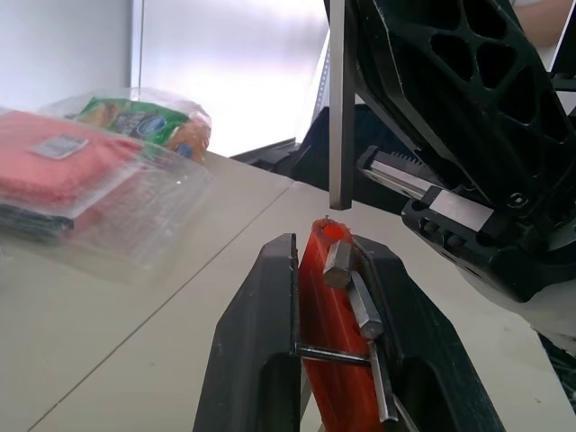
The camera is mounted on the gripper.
distance from camera to the surface at [448, 178] in centimetres? Tell me briefly.
Answer: 9.6 centimetres from the camera.
How much distance separates the camera from the surface at [132, 141] in centimetres? Tell me briefly.
Answer: Approximately 47.8 centimetres.
The surface at [337, 28] is how far from the camera in centimetres? Tell me briefly.
Answer: Depth: 7.2 centimetres.
How far back from the lens is the surface at [424, 35] in centimetres? Tell me briefly.
Answer: Approximately 6.5 centimetres.
Depth comparison between the surface at [540, 144] and the surface at [16, 233]: which is farther? Tell me briefly.
Answer: The surface at [16, 233] is farther.
Estimate the distance from the camera to the surface at [111, 382]. (in centimetres) Tell me briefly.
Answer: 25.4 centimetres.
Please give distance of the surface at [540, 144] from the surface at [337, 28]. (in centimetres) Tell me briefly.
Answer: It comes to 5.1 centimetres.
